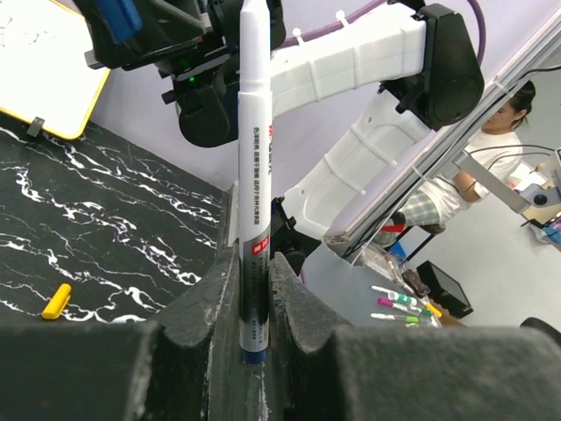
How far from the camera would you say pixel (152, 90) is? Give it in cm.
67.7 centimetres
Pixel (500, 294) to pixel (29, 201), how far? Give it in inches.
105.1 inches
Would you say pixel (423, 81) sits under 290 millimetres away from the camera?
nope
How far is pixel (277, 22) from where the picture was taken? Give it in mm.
319 millimetres
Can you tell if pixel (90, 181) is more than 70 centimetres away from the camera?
nope
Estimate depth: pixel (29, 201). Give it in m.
0.446 metres
